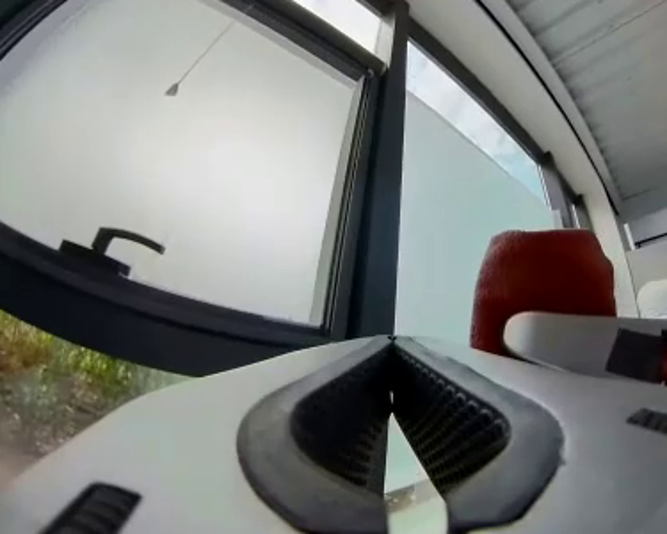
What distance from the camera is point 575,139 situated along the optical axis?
1508mm

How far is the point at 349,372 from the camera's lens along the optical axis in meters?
0.09

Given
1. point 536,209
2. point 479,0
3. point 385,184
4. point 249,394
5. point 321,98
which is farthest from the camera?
point 536,209

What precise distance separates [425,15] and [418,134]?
854mm

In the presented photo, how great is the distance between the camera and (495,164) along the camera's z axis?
116.4 cm

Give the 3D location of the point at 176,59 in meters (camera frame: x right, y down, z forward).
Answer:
(-0.381, -0.435, 0.469)

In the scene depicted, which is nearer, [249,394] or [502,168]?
[249,394]

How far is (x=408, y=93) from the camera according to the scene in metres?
0.89

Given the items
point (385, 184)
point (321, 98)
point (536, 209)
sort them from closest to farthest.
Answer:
point (385, 184)
point (321, 98)
point (536, 209)

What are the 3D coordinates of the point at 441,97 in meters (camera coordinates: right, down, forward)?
(0.513, -0.821, 1.061)

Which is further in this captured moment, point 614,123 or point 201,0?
point 614,123

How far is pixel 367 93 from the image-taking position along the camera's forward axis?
0.67m

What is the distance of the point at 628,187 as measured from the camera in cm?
213.9

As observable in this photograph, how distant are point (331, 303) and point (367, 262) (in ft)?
0.33

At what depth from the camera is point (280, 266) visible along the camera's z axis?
20.99 inches

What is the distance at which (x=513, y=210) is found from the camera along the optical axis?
45.17 inches

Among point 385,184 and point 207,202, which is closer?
point 207,202

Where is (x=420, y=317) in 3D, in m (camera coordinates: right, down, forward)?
(0.221, 0.138, 0.685)

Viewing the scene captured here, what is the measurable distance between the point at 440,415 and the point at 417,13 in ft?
5.49

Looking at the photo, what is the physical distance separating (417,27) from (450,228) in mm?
1171

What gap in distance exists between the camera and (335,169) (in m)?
0.64

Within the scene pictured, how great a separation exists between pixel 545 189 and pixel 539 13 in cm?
135.3
